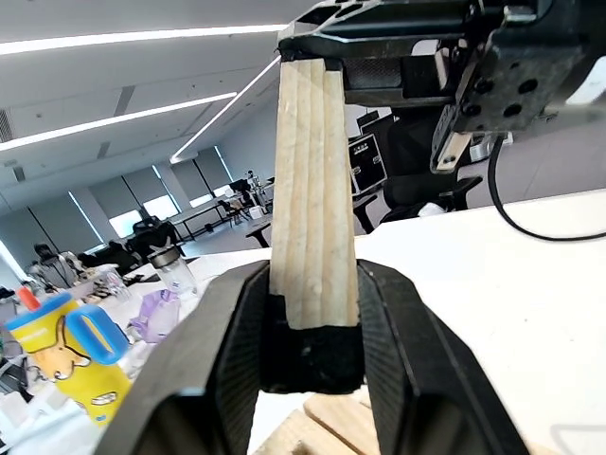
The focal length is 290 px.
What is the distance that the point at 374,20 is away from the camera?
4.44 inches

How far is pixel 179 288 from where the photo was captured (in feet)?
2.193

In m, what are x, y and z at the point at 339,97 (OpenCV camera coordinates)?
(0.013, -0.064, 0.121)

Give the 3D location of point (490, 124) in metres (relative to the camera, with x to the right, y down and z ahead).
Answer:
(0.081, -0.055, 0.129)

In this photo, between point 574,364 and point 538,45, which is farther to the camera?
point 574,364

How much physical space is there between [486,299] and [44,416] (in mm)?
721

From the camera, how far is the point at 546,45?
9.9 cm

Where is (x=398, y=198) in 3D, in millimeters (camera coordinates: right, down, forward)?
(466, -256, 1495)

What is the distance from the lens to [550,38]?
0.099 metres

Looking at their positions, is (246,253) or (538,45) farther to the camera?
(246,253)

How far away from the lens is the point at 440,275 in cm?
44.3

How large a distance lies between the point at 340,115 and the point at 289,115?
0.021 metres

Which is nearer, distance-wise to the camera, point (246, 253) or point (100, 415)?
point (100, 415)

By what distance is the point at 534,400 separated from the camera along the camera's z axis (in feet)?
0.758

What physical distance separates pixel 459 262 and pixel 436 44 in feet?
1.290

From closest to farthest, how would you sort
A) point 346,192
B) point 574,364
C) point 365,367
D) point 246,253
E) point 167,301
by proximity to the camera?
point 365,367 < point 346,192 < point 574,364 < point 167,301 < point 246,253

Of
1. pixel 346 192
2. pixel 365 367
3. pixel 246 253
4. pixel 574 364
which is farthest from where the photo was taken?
pixel 246 253

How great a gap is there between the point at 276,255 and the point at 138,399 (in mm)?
55

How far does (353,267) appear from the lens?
91mm

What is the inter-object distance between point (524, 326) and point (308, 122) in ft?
1.042

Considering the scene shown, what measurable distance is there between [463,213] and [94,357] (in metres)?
0.718

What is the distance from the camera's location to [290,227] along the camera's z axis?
0.098 metres

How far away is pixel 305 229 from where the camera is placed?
9.6 cm
